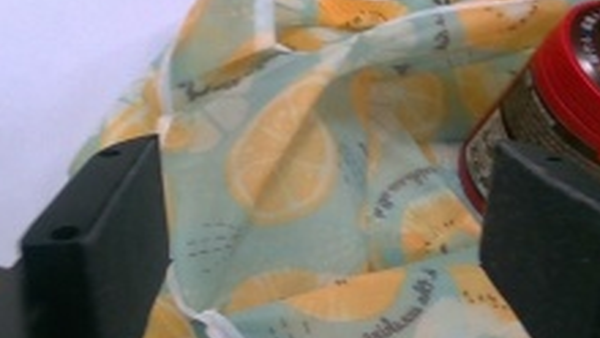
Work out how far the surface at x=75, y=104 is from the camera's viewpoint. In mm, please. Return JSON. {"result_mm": 220}
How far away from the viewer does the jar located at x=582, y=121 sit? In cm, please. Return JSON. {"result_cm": 18.8}
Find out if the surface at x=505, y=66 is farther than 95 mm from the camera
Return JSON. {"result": true}
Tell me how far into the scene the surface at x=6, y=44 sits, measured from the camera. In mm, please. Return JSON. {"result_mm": 228}
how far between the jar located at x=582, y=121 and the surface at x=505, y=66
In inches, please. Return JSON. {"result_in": 1.9}
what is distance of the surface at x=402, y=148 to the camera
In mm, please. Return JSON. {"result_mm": 224}
